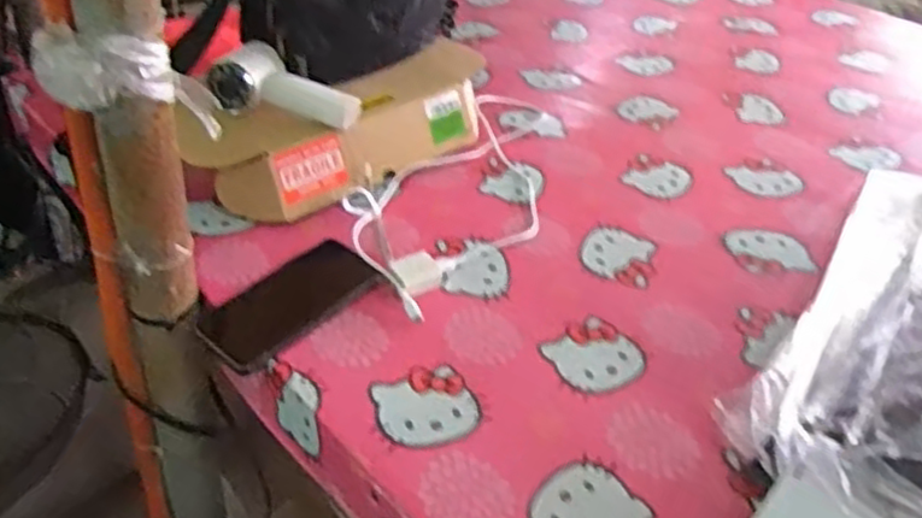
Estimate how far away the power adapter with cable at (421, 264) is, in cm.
86.0
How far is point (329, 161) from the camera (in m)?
0.830
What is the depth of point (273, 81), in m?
0.823
